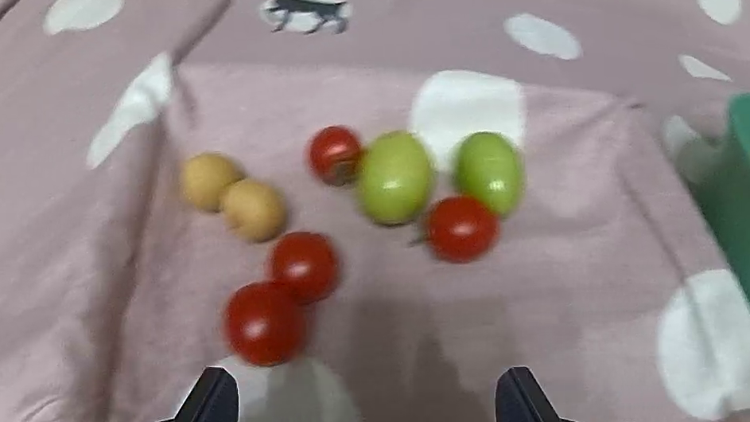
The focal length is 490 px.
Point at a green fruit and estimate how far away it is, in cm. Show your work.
Position in the image: (398, 179)
Edges: (396, 131), (396, 224)
Span in pixels = 224 - 131 = 93 px
True span ≈ 4.3 cm
Distance from the camera = focal length * true span / span in pixels = 490 * 4.3 / 93 = 22.7 cm
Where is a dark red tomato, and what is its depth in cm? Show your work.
Position in the image: (265, 326)
Edges: (261, 283), (269, 365)
Span in pixels = sqrt((269 - 261)^2 + (365 - 283)^2) = 82 px
True span ≈ 2.9 cm
Distance from the camera = focal length * true span / span in pixels = 490 * 2.9 / 82 = 17.3 cm
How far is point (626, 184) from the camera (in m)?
0.246
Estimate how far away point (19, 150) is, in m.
0.223
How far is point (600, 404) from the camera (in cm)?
17.9
